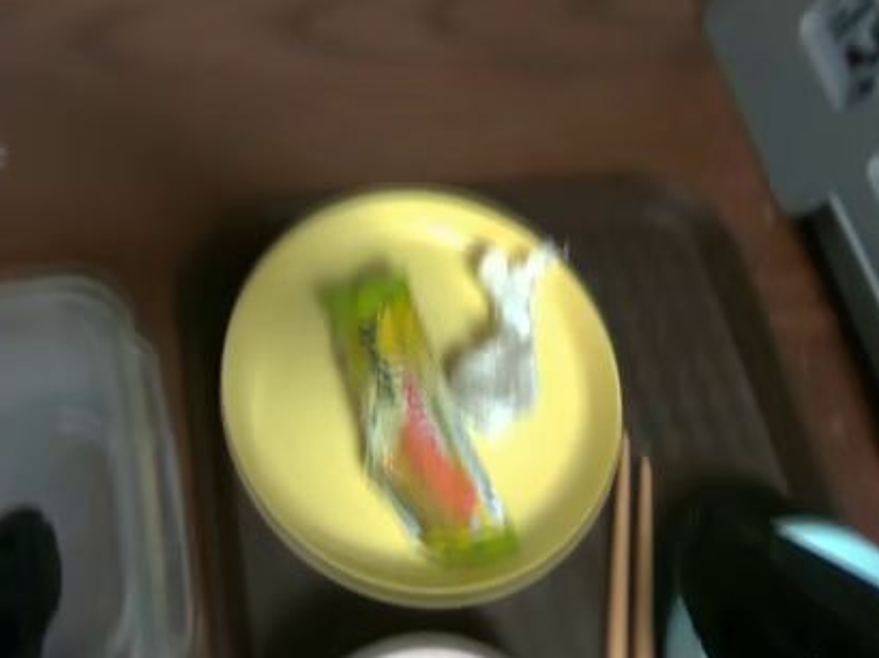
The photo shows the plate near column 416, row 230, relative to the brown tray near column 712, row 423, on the left.
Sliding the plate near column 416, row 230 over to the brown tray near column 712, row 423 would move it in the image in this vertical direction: down.
